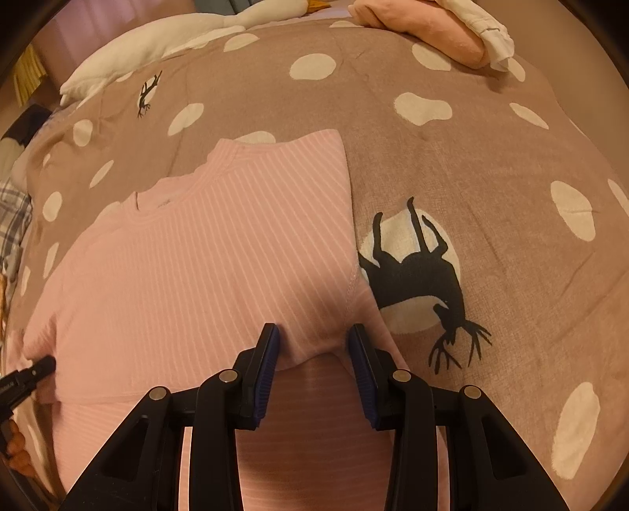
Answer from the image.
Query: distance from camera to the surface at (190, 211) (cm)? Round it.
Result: 17
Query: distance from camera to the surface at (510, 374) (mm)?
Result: 91
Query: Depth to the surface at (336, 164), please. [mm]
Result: 155
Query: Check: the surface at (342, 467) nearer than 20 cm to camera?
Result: Yep
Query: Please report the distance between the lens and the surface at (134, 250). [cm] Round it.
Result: 17
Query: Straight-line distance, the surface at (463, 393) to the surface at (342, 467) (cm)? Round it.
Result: 7
